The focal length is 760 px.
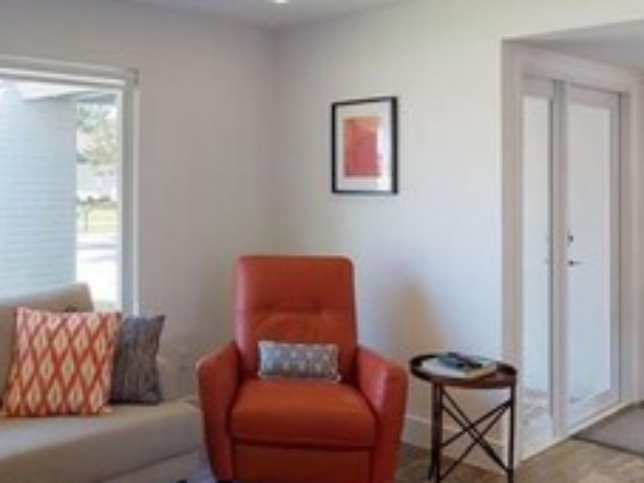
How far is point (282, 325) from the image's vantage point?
3864 mm

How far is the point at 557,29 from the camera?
3.69 m

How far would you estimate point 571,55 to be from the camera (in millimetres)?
4438

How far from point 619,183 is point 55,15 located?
141 inches

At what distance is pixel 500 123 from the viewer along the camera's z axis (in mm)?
3912

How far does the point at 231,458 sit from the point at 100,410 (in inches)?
24.8

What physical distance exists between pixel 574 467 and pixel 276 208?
2.10m

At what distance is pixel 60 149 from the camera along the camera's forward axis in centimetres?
381

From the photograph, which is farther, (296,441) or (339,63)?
(339,63)

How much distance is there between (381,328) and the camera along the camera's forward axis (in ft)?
14.6

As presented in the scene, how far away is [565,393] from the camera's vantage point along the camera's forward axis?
4.64 meters

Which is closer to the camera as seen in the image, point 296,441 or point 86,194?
point 296,441

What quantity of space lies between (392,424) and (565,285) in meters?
1.64

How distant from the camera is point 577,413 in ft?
15.9

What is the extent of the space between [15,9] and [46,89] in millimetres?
450

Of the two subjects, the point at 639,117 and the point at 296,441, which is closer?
the point at 296,441

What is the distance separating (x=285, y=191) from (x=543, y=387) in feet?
5.91

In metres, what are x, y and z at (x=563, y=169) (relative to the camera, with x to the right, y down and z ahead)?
(1.25, -0.41, 4.48)

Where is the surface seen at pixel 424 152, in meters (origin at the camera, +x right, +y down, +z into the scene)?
(0.50, -0.49, 4.19)

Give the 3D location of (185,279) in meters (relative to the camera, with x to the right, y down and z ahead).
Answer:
(-0.80, 0.21, 4.33)

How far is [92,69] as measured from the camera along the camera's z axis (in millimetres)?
3759

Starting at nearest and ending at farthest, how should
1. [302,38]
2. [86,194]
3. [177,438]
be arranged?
[177,438]
[86,194]
[302,38]

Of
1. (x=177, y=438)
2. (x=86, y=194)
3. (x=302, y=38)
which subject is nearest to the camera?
(x=177, y=438)
